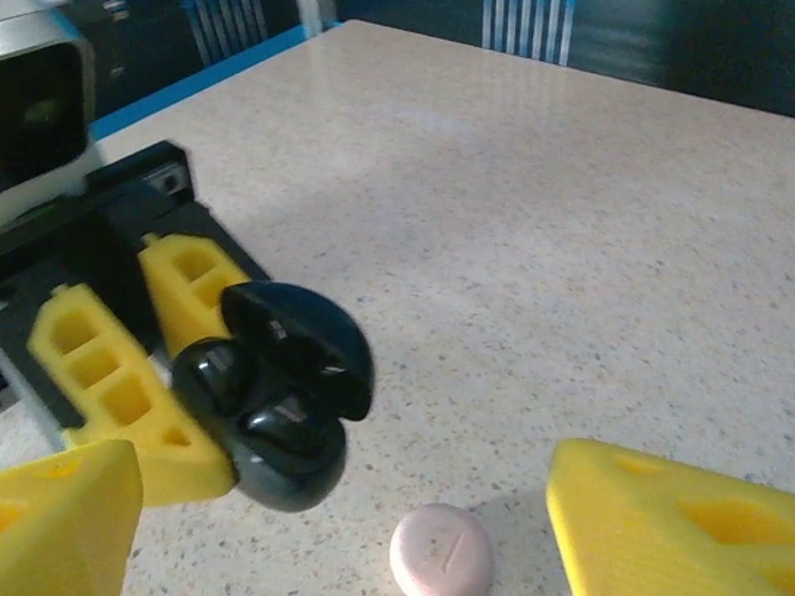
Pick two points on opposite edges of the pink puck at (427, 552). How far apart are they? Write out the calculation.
Actual span ≈ 4.9 cm
Opposite edges: (390, 552), (492, 552)
Span in pixels = 492 - 390 = 102 px
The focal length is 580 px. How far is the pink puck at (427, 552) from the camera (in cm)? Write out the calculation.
Depth = focal length * actual span / span in pixels = 580 * 4.9 / 102 = 27.9 cm
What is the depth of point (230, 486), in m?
0.138
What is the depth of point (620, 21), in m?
0.605
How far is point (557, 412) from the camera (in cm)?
34.0
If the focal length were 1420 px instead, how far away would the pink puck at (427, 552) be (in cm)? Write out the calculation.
Depth = focal length * actual span / span in pixels = 1420 * 4.9 / 102 = 68.2 cm
